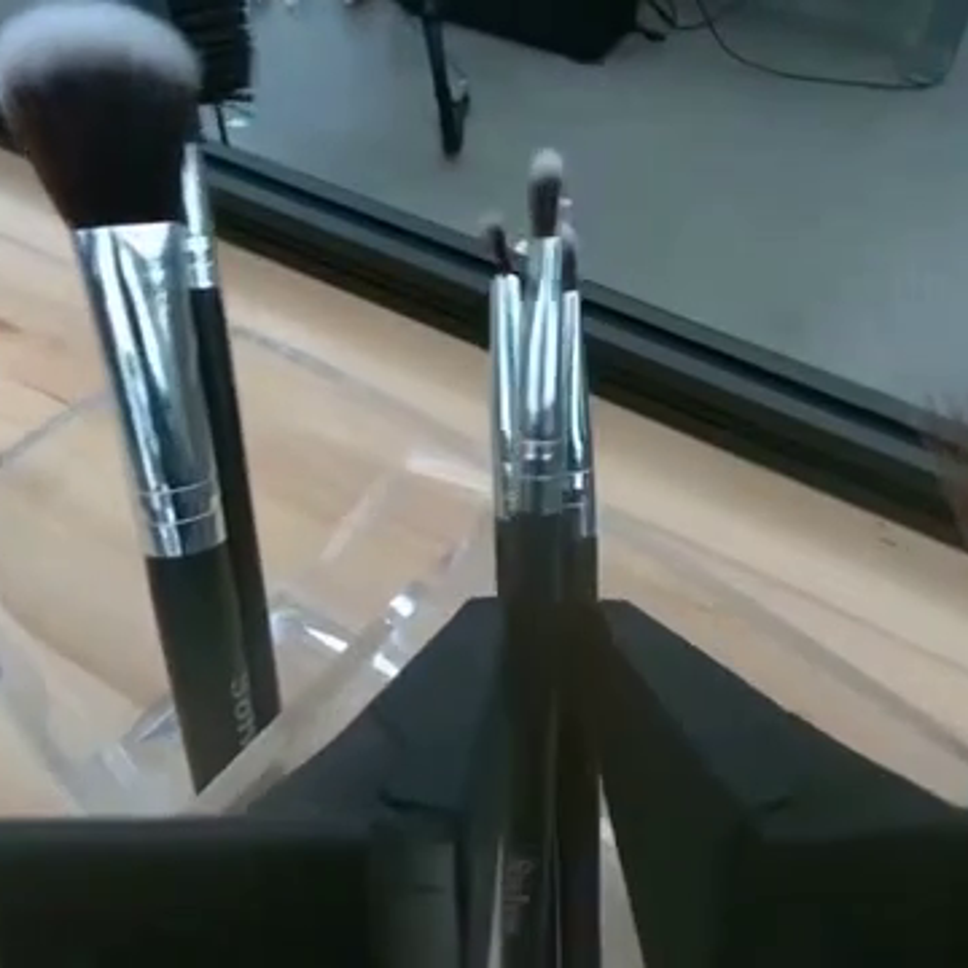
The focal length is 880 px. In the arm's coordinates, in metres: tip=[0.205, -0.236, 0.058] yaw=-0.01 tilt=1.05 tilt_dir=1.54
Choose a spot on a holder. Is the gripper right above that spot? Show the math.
Holder: at (20, 633)
Going straight down, the gripper lands at: (505, 839)
Offset right in the picture ≈ -0.105 m
Offset up in the picture ≈ 0.041 m
Picture right, in the arm's axes = (cos(yaw), sin(yaw)) = (cos(-0.01), sin(-0.01)) = (1.000, -0.010)
Picture up, in the arm's axes = (-sin(yaw), cos(yaw)) = (0.010, 1.000)
Move = offset right × picture right + offset up × picture up = -0.105 × (1.000, -0.010) + 0.041 × (0.010, 1.000) = (-0.105, 0.042) m
Target = tip + move = (0.205, -0.236) + (-0.105, 0.042) = (0.100, -0.194) m
Length of the move = √((-0.105)² + 0.042²) = 0.113 m
Lined up (within 0.02 m)? 0.113 ≥ 0.02, so no
